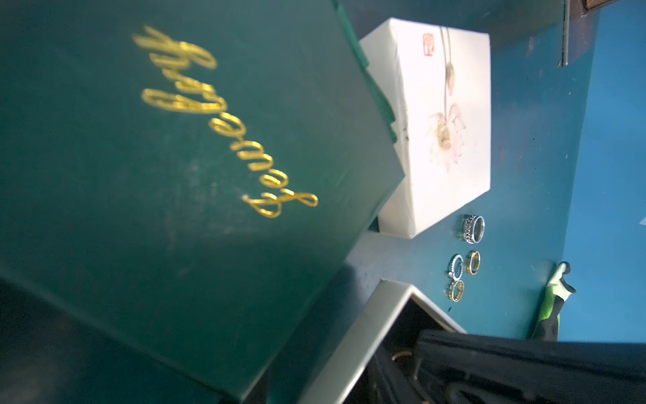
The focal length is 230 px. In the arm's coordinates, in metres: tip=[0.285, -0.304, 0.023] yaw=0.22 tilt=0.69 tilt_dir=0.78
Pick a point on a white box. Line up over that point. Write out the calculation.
White box: at (414, 52)
Where the gripper would land: (320, 341)
Offset right in the image ≈ 0.036 m
Offset up in the image ≈ 0.111 m
Image right, in the arm's axes = (cos(yaw), sin(yaw)) = (cos(0.22), sin(0.22)) = (0.976, 0.218)
Image up, in the arm's axes = (-sin(yaw), cos(yaw)) = (-0.218, 0.976)
Move = offset right · image right + offset up · image up = 0.036 · (0.976, 0.218) + 0.111 · (-0.218, 0.976) = (0.011, 0.116) m
New position = tip + move = (0.285, -0.304) + (0.011, 0.116) = (0.296, -0.188) m
Length of the move = √(0.011² + 0.116²) = 0.117 m
Lined up before the move (within 0.02 m)? 0.117 ≥ 0.02, so no
